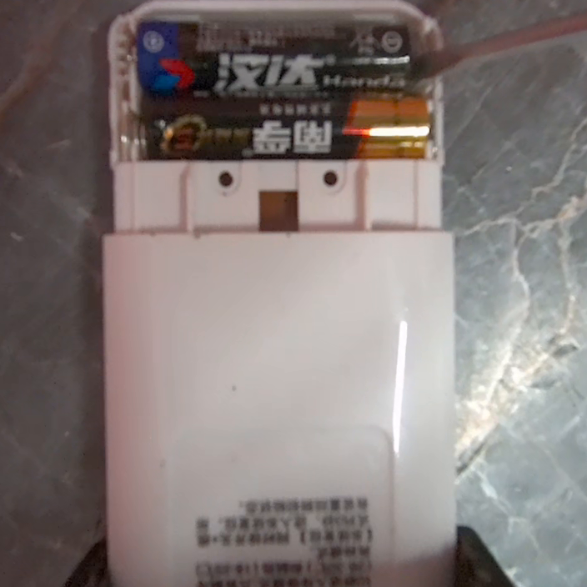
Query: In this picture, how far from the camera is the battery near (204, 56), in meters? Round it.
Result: The camera is 0.09 m from the battery near (204, 56).
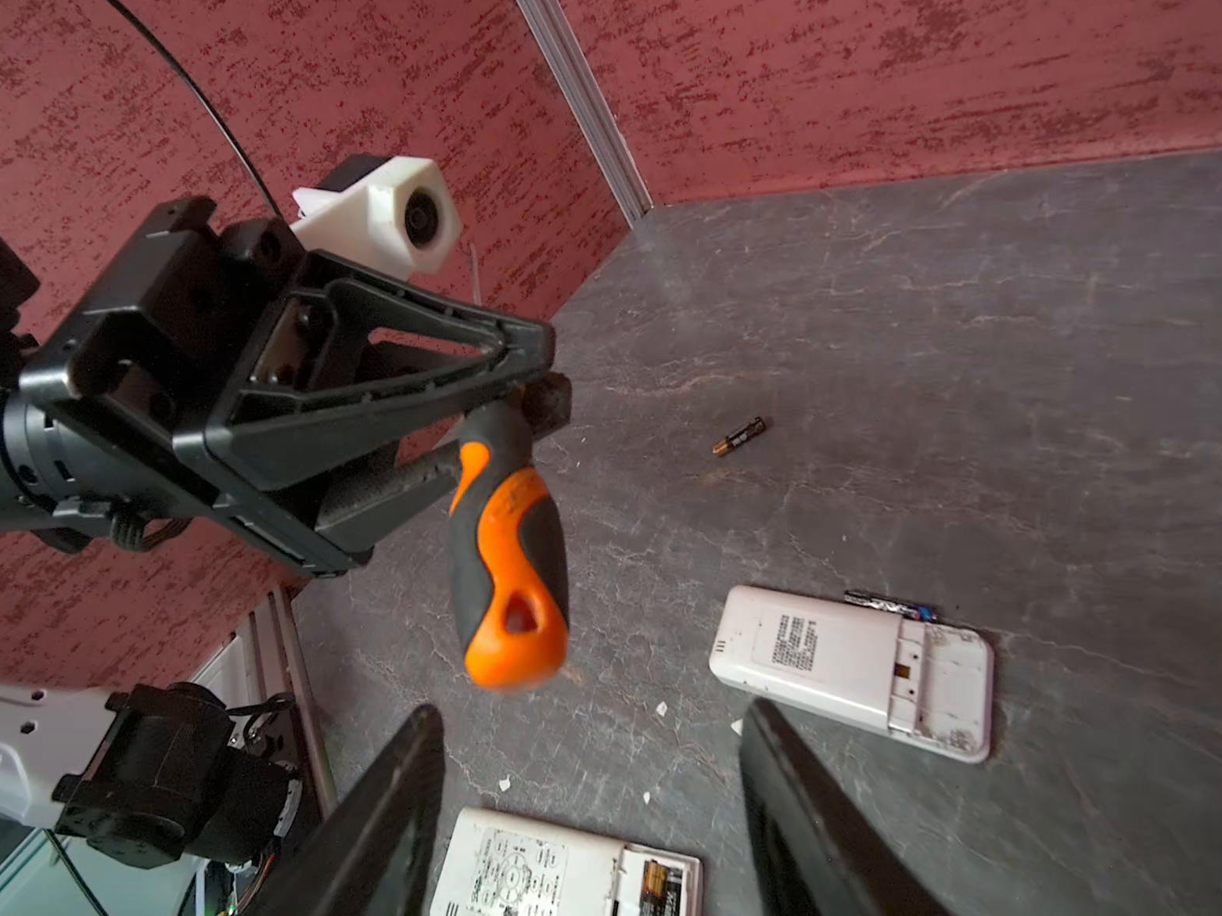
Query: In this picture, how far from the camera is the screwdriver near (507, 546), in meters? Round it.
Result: The camera is 0.10 m from the screwdriver near (507, 546).
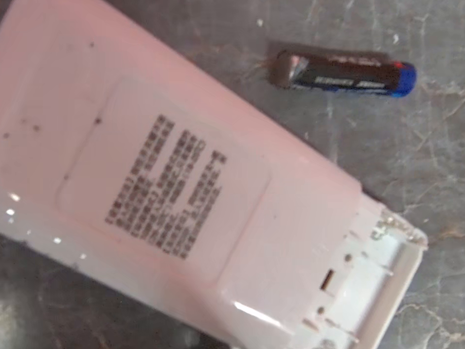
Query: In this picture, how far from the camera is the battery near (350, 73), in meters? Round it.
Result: The camera is 0.09 m from the battery near (350, 73).
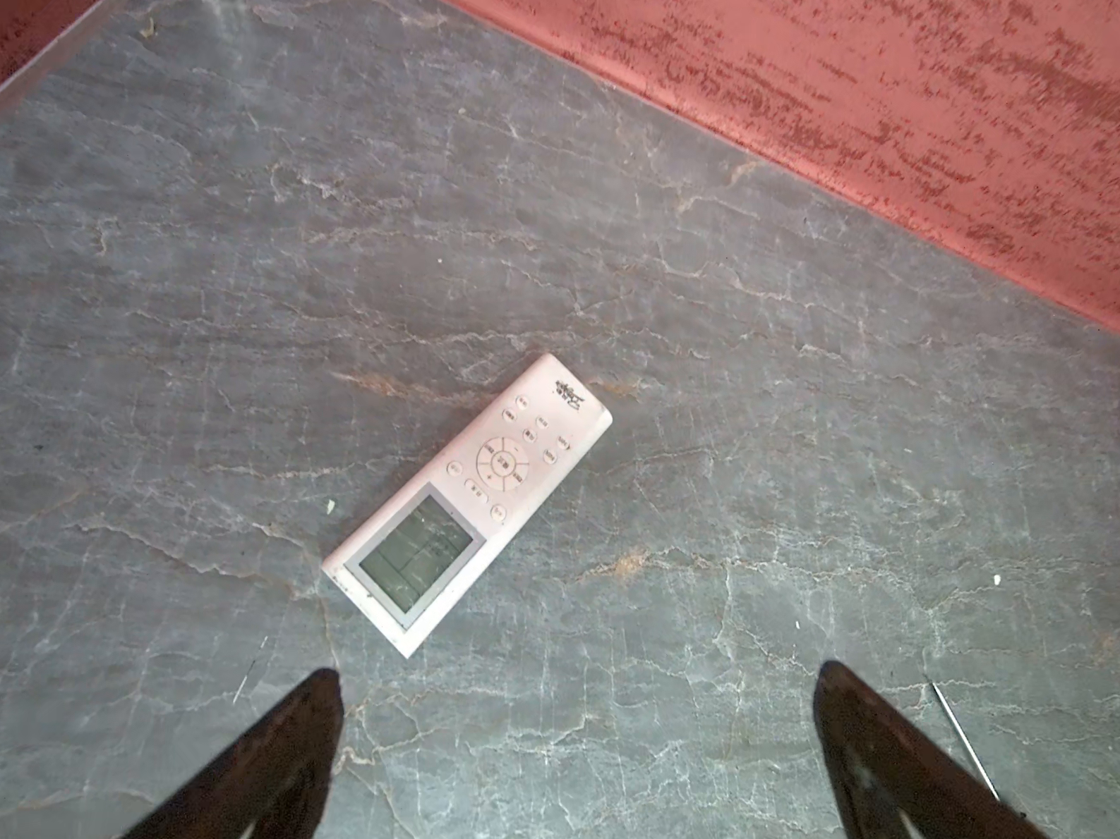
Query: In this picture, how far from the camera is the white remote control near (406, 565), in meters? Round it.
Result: The camera is 0.22 m from the white remote control near (406, 565).
